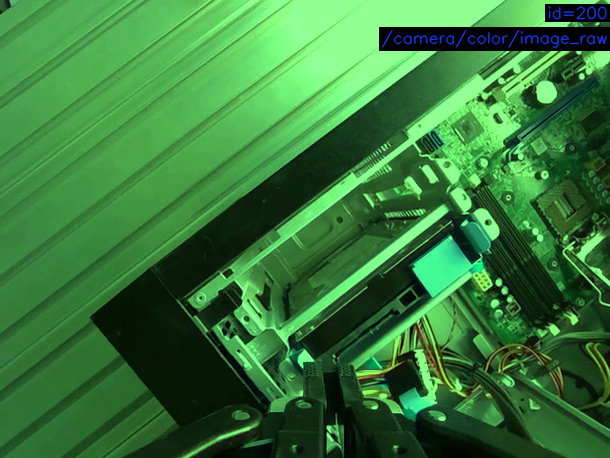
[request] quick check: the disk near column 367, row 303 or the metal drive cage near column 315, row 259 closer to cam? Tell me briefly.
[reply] The disk is the nearer one.
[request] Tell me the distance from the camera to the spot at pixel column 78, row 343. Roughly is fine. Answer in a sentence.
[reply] The camera is 33 cm from the spot at pixel column 78, row 343.
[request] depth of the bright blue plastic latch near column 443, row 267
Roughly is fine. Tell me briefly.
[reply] About 19 cm.
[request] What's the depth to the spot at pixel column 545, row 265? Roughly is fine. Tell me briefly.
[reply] 34 cm from the camera.
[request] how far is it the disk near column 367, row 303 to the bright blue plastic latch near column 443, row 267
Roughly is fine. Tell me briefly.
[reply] Close to 4 cm.
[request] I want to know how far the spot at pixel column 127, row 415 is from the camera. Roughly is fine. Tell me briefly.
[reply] About 34 cm.
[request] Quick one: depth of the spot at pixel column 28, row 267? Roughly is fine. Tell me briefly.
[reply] It's roughly 33 cm from the lens.
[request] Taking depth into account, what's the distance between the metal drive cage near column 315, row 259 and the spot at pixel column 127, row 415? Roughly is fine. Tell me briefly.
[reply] Straight line: 22 cm.
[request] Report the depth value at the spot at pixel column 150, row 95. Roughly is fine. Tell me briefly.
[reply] It's roughly 33 cm from the lens.
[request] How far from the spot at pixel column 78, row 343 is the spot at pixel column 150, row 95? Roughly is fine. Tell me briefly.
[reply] The distance is about 23 cm.
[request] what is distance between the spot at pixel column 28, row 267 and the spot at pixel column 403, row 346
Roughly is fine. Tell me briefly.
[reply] ~33 cm
